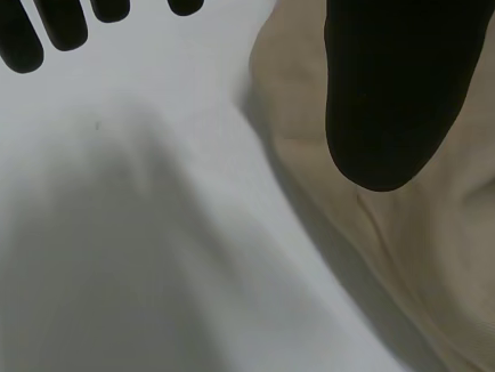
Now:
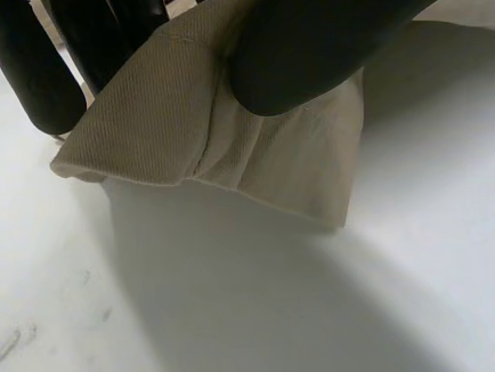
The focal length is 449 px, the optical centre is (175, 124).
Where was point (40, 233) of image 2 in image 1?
out of view
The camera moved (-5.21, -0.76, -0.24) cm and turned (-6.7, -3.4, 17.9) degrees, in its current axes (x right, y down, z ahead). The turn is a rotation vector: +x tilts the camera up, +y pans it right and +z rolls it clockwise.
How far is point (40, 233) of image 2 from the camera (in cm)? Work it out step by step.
Match in image 1: out of view, so can't triangulate
Estimated depth ≈ 29.3 cm
